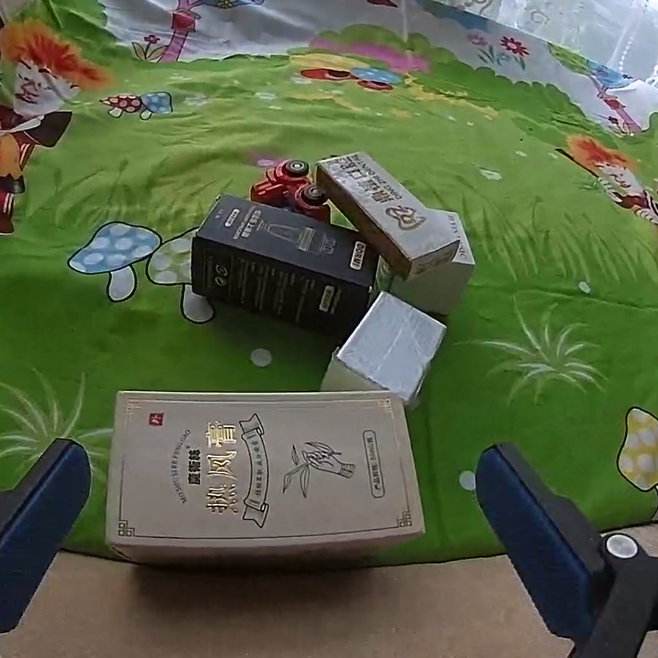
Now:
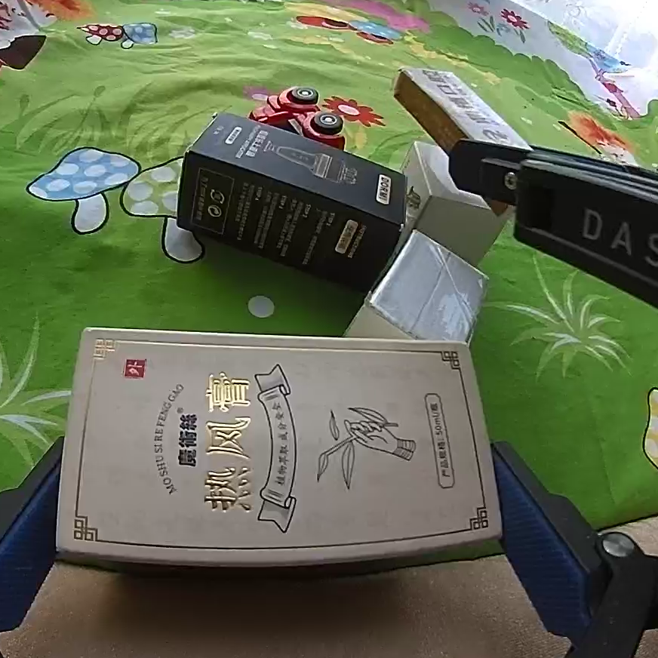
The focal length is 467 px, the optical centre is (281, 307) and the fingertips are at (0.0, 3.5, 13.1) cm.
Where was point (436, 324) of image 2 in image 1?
[391, 371]
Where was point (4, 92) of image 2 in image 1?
[39, 169]
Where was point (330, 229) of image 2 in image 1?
[313, 292]
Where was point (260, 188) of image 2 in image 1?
[254, 263]
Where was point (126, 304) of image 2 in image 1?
[153, 359]
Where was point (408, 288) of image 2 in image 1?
[370, 344]
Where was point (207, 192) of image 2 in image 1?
[212, 266]
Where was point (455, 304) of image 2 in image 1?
[411, 353]
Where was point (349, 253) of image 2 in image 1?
[331, 310]
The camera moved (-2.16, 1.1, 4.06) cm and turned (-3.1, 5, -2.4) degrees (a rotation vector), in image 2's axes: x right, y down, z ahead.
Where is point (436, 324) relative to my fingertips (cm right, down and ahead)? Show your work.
Match in image 1: (391, 371)
Lens distortion: small
Corrected for the turn = (391, 371) rotated by (3.1, -5, 2.4) degrees = (346, 348)
Parallax in x = 346 - 436 = -90 px
Pixels from centre = 346 - 281 = 65 px
Depth = (focal length * move right - pixels from centre * move ahead) / parallax = (467 * (-2.16) - 65 * 4.06) / (-90) = (-1008.72 - 263.9) / (-90) = -1272.62 / (-90) = 14.1 cm
Right of the camera ≈ 4.9 cm
Down from the camera ≈ 0.5 cm
From the fingertips = (right, down, depth) - fingertips = (4.9, 0.5, 14.1) - (0.0, 3.5, 13.1) = (4.9, -3.0, 1.0) cm
Between the fingers? no
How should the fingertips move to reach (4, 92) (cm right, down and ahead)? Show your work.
Match in image 1: (39, 169)
Lens distortion: too large to triangulate
Depth ≈ 21.7 cm
Right of the camera ≈ -16.3 cm
Down from the camera ≈ -12.7 cm
From the fingertips = (right, down, depth) - fingertips = (-16.3, -12.7, 21.7) - (0.0, 3.5, 13.1) = (-16.3, -16.2, 8.6) cm
Between the fingers? no
